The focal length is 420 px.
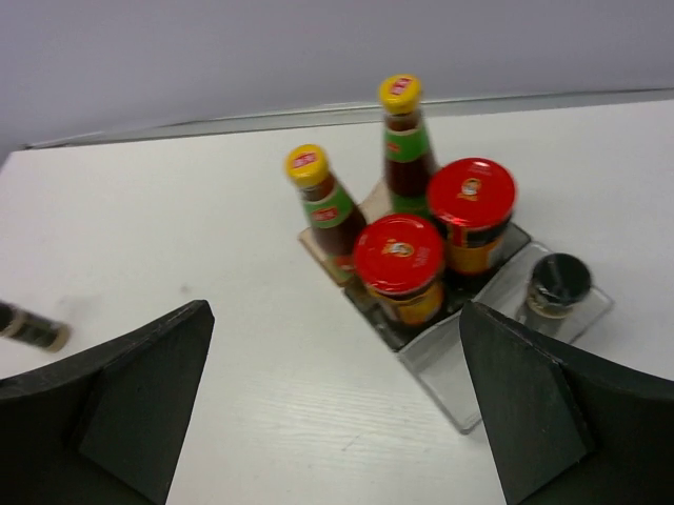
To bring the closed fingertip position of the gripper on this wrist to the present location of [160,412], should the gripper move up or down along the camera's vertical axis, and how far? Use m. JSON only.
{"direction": "down", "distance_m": 0.022}

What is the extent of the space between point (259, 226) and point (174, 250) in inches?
4.83

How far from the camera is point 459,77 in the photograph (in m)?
0.528

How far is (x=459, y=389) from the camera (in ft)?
1.236

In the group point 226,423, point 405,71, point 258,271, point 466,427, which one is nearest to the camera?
point 466,427

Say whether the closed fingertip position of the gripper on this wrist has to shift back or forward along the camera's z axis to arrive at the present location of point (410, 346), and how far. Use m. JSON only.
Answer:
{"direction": "forward", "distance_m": 0.193}

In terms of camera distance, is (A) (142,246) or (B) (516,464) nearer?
(B) (516,464)

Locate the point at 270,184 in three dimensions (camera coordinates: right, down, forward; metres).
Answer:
(-0.085, -0.090, 0.561)

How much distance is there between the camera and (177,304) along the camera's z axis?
0.507m

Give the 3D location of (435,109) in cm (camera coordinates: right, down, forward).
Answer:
(13.8, -19.0, 55.7)

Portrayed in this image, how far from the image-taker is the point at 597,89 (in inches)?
20.05

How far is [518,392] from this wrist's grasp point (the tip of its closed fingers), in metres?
0.068

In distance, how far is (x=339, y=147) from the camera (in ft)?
1.838

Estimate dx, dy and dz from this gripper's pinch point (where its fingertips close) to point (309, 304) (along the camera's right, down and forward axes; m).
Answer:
(-0.027, 0.039, 0.311)

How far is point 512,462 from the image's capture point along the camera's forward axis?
104 mm

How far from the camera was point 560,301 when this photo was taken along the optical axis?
0.947 feet

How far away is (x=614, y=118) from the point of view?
470 millimetres

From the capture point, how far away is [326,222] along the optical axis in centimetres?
33.9

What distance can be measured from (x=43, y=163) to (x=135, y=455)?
814 mm

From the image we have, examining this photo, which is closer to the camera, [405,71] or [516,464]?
[516,464]

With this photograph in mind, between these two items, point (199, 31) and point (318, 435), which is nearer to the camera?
point (318, 435)

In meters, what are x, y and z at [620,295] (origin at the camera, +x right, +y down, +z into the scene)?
(0.266, 0.041, 0.380)

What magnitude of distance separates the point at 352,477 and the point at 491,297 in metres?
0.206

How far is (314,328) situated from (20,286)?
461 mm

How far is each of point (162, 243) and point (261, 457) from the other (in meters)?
0.313

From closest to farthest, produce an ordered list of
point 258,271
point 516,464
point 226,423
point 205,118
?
point 516,464
point 226,423
point 258,271
point 205,118

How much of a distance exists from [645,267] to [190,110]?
0.642 metres
